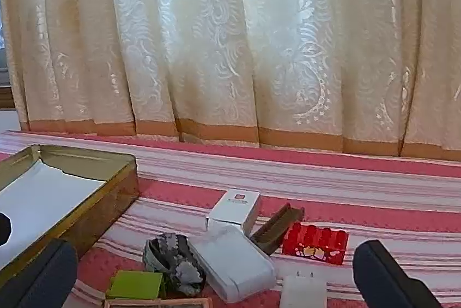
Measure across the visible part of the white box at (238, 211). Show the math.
True size: about 4.9 cm
Edge pixels: (212, 208), (257, 214)
Size in the image = sqrt((257 - 212)^2 + (214 - 208)^2) = 45 px
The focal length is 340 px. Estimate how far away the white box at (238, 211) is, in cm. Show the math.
Depth = focal length * true size / size in the image = 340 * 4.9 / 45 = 37.0 cm
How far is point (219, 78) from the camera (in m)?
0.577
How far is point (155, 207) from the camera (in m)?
0.413
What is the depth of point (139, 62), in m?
0.595
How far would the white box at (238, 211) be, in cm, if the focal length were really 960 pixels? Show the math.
Depth = focal length * true size / size in the image = 960 * 4.9 / 45 = 104.5 cm
